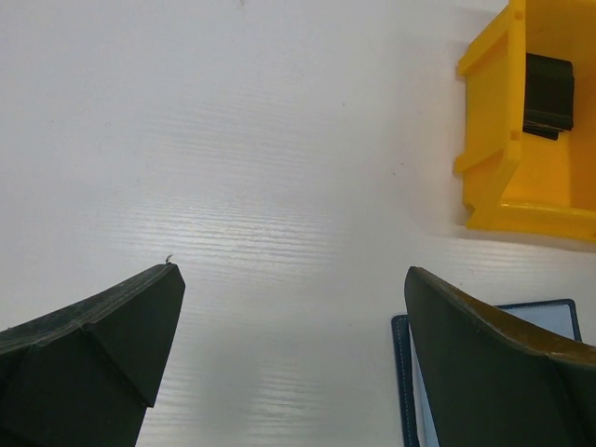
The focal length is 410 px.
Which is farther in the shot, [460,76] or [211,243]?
[460,76]

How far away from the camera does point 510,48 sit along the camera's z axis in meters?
0.27

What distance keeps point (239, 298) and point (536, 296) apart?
0.792ft

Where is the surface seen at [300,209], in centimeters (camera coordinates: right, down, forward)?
(0.2, -1.0, 31.4)

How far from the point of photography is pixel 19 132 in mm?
297

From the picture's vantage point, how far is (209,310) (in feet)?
0.96

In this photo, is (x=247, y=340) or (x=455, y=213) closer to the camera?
(x=247, y=340)

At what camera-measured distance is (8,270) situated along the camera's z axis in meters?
0.28

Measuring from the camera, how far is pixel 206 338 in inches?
11.41

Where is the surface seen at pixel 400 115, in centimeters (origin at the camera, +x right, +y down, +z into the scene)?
(8.6, -9.1, 33.8)

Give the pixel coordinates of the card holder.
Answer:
(546, 318)

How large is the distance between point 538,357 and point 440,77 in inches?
12.99

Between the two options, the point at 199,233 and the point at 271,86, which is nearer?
the point at 199,233

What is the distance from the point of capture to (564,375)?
0.06 m

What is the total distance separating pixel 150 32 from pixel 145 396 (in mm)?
297

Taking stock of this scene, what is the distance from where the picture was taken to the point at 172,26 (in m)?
0.33

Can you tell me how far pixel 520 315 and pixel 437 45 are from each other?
24.0 centimetres

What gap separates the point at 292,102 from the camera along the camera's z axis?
328mm
